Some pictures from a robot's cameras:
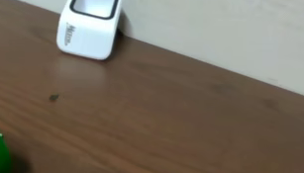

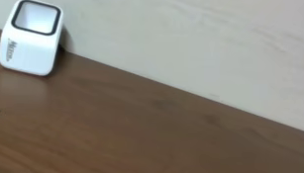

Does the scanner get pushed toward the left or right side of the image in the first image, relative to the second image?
right
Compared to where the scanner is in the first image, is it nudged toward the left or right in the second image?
left
